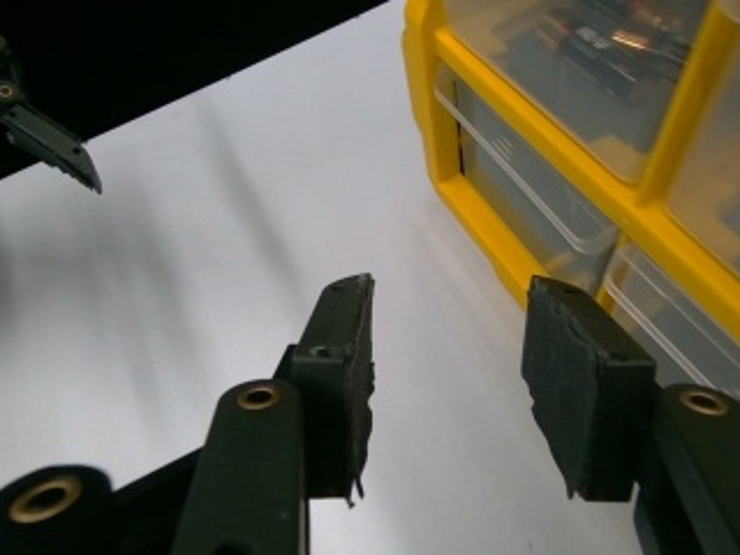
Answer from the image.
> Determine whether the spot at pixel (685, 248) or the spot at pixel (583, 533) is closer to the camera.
Pretty sure it's the spot at pixel (685, 248).
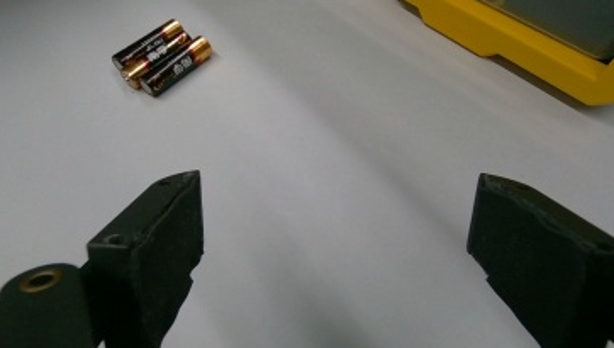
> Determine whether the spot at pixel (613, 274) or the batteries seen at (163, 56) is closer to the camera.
Pretty sure it's the spot at pixel (613, 274).
